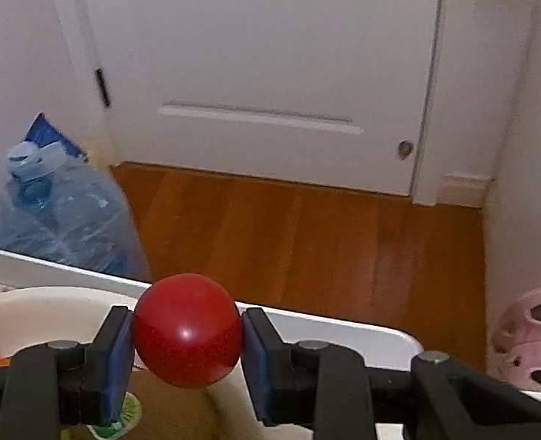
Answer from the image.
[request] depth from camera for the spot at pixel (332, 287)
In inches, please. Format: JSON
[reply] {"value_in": 46.9}
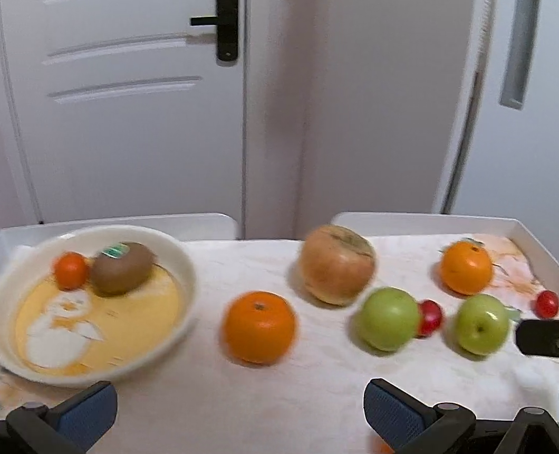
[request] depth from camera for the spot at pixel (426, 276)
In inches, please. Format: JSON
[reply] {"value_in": 16.1}
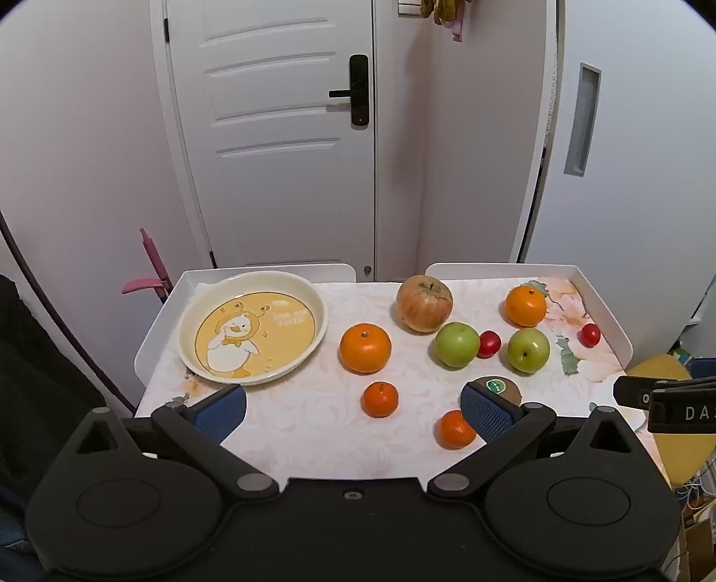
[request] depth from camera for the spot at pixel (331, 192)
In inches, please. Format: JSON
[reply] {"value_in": 50.8}
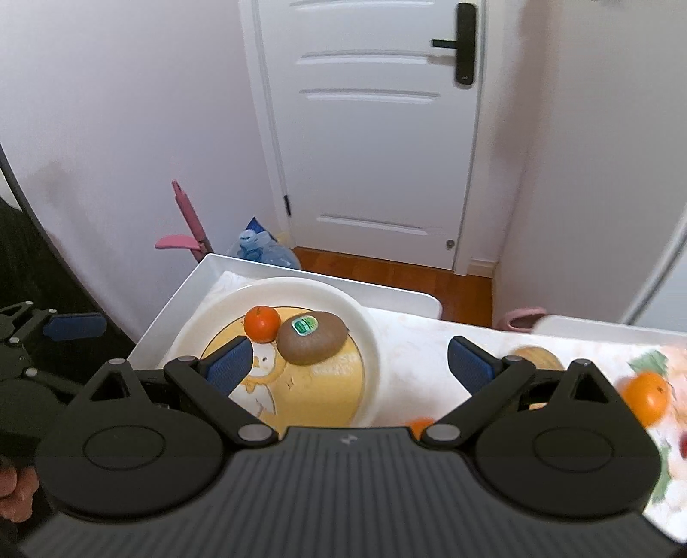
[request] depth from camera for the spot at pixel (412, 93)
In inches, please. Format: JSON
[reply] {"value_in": 37.1}
